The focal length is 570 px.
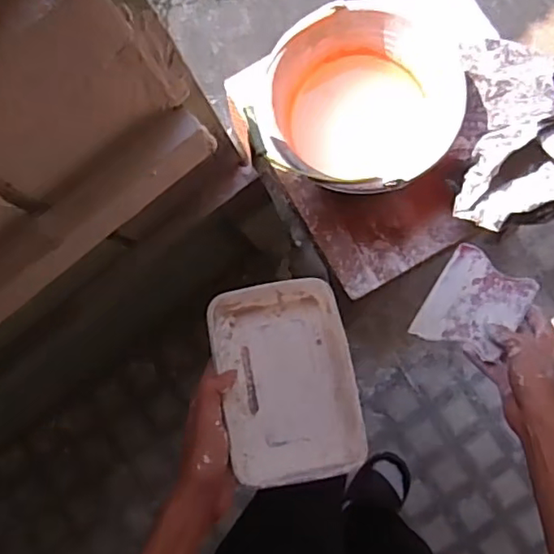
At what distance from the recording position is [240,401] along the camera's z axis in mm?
520

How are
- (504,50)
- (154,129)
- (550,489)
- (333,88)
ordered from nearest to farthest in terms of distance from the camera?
(550,489), (154,129), (504,50), (333,88)

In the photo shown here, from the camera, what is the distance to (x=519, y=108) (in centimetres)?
82.7

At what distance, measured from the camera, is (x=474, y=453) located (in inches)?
53.33

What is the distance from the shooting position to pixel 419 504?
1.335 metres

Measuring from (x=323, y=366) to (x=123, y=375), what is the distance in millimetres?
1005

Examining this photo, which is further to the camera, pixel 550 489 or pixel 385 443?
pixel 385 443

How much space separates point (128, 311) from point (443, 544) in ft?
3.043

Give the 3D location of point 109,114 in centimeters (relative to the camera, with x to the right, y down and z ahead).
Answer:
(-15.4, -14.9, 52.6)

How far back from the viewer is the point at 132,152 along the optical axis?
623mm

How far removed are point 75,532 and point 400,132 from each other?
1.237 meters

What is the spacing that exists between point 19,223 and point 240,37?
1.066 meters

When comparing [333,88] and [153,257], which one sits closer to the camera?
[333,88]

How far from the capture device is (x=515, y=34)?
1.426 m

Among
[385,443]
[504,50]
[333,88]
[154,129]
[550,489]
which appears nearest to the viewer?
[550,489]

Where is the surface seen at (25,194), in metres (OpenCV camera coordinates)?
(-0.248, -0.081, 0.567)

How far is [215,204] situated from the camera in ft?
2.912

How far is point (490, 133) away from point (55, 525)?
1.334 m

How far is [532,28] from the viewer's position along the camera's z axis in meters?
1.413

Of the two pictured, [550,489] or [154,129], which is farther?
[154,129]

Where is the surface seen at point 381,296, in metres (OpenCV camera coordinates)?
(0.261, 0.048, 1.437)

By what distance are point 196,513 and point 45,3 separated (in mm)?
369

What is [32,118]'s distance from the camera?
39.7 centimetres
